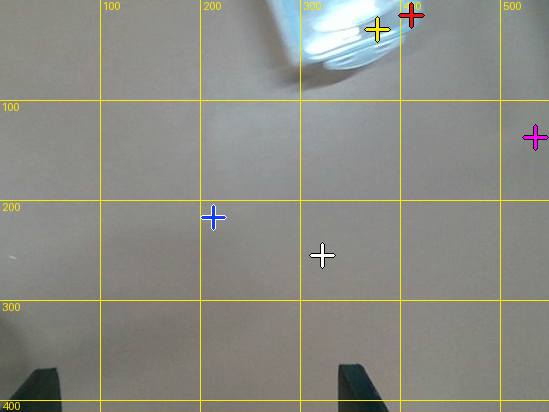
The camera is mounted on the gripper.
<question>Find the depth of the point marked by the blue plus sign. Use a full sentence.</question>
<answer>The depth of the point marked by the blue plus sign is 53.8 cm.</answer>
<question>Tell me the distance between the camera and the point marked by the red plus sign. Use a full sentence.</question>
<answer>The point marked by the red plus sign appears at a camera distance of 49.1 cm.</answer>
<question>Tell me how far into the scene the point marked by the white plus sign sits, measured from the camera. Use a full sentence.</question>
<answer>The point marked by the white plus sign sits 55.9 cm from the camera.</answer>
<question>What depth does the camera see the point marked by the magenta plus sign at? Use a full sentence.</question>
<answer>The camera depth at the point marked by the magenta plus sign is 58.1 cm.</answer>
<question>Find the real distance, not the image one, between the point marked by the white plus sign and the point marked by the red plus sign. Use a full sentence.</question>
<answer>Measured point to point, the point marked by the white plus sign and the point marked by the red plus sign are 27.4 cm apart.</answer>
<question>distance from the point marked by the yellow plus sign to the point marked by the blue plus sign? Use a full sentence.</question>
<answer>From the point marked by the yellow plus sign to the point marked by the blue plus sign it is 26.5 cm.</answer>
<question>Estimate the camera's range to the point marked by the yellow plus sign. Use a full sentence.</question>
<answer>The camera is separated from the point marked by the yellow plus sign by 48.9 cm.</answer>
